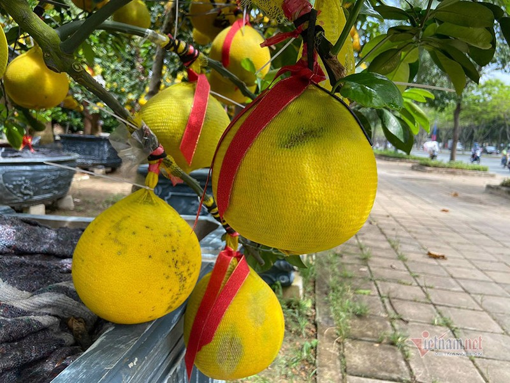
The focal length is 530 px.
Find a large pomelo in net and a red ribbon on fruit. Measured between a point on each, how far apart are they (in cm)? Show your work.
Large pomelo in net: at (300, 176), depth ≈ 50.4 cm
Red ribbon on fruit: at (262, 120), depth ≈ 52.8 cm
Offset in the image plane ≈ 6.6 cm
Depth offset = 52.8 − 50.4 = 2.4 cm
Total distance = √(offset in the image plane² + depth offset²) = √(6.6² + 2.4²) = 7.0 cm
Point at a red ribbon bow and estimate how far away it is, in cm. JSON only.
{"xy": [215, 302], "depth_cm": 79.4}
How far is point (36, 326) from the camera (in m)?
0.828
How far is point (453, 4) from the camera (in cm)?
64.4
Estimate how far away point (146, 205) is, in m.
0.752
